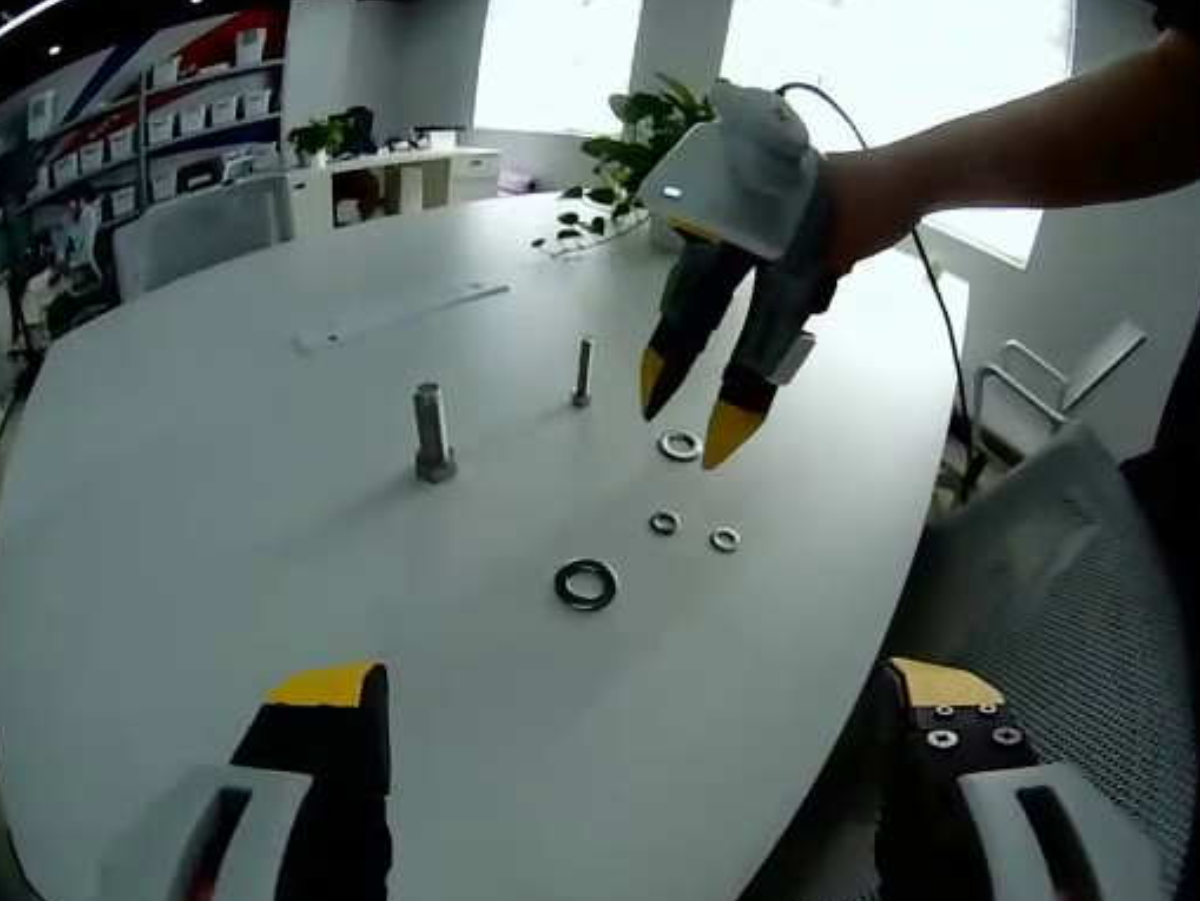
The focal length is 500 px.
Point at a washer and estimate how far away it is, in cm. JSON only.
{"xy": [595, 567], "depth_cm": 29.0}
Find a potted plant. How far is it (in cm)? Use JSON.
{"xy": [656, 119], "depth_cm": 78.8}
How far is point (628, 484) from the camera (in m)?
0.355
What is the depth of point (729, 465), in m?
0.386
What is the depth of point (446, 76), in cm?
348.3
